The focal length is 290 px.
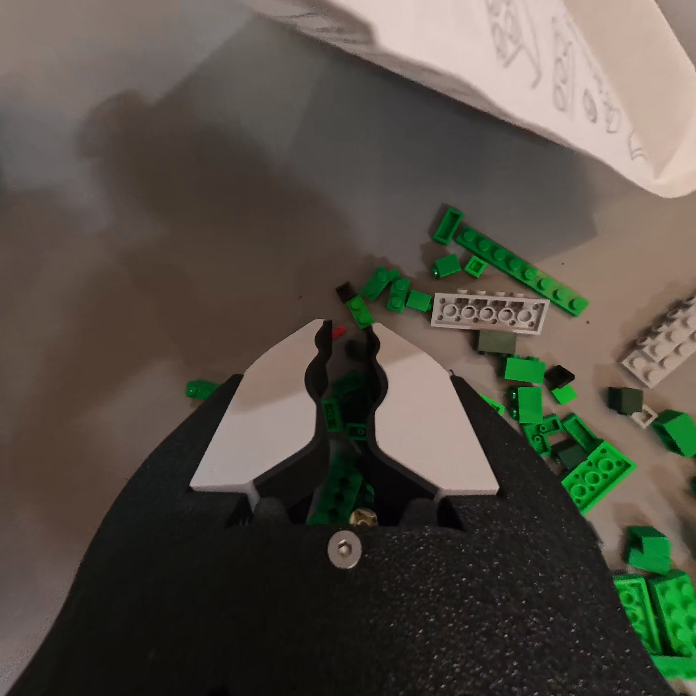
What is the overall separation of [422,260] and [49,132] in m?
0.23

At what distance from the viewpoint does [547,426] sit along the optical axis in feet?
0.44

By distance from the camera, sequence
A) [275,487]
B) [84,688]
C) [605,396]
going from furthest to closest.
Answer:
[605,396]
[275,487]
[84,688]

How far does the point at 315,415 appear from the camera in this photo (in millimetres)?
79

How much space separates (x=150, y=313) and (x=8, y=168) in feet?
0.43

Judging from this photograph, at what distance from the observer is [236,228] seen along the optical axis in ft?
0.51

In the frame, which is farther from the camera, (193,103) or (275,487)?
(193,103)

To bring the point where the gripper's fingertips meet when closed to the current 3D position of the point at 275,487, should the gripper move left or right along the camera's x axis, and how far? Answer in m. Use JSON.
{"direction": "left", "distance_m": 0.016}

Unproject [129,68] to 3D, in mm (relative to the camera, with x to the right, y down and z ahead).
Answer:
(-124, -158, 165)

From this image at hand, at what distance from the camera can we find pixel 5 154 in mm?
178

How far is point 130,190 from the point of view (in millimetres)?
166

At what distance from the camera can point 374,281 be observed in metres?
0.14

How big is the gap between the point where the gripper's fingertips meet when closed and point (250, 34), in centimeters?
16.4

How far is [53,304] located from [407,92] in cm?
22.9

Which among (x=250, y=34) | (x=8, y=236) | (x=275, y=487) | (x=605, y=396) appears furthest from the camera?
(x=8, y=236)

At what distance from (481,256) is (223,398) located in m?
0.13

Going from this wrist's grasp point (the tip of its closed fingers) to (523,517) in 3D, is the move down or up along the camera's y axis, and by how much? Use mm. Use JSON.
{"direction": "down", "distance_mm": 43}

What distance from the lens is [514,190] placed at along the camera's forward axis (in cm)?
13.6

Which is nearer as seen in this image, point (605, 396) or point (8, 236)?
point (605, 396)

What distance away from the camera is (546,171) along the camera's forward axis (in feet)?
0.44

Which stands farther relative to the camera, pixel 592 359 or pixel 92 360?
pixel 92 360

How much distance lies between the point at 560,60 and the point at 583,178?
4.23 inches

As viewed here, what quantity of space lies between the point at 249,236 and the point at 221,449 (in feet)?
0.40

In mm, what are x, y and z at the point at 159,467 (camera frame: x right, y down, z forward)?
(-43, 27, 66)

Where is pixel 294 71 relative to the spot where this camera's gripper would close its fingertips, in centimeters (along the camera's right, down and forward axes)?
(-2.8, -13.4, 0.8)

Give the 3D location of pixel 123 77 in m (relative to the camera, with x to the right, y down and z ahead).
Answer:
(-0.127, -0.154, 0.166)

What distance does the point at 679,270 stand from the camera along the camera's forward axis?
127 mm
